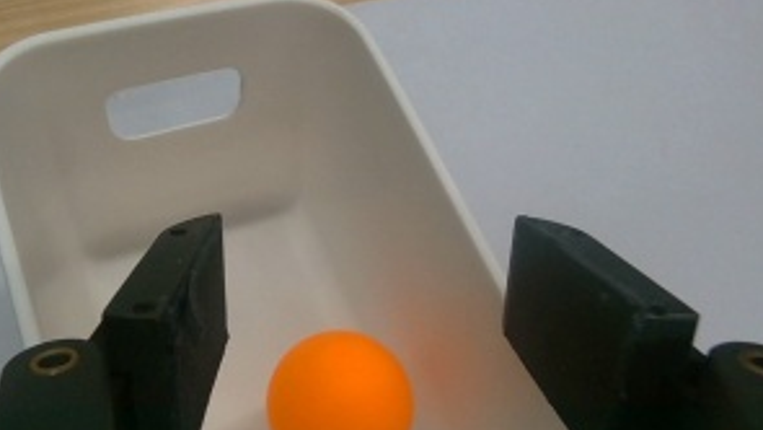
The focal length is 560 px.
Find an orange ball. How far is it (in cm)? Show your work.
Location: (340, 387)
Endpoints: (267, 406), (412, 406)
Span in the image = 412 - 267 = 145 px
Physical span ~ 4.4 cm
Depth = focal length * physical span / span in the image = 560 * 4.4 / 145 = 17.0 cm
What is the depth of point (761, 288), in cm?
25.2
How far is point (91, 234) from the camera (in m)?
0.198
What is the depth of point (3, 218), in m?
0.111
